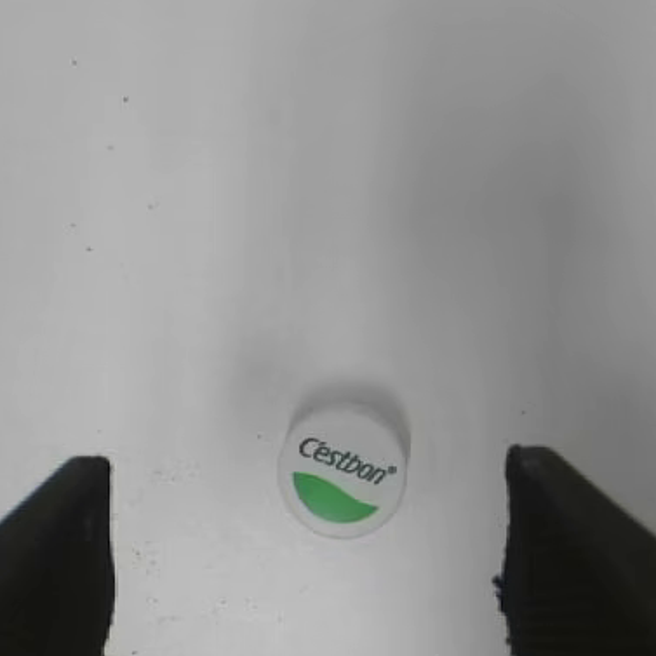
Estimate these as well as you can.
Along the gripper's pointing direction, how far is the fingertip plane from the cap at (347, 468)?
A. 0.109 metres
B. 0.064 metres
B
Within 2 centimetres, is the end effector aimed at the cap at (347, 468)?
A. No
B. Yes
A
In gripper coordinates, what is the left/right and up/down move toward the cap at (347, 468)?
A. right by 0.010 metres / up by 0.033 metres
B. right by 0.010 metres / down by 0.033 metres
B
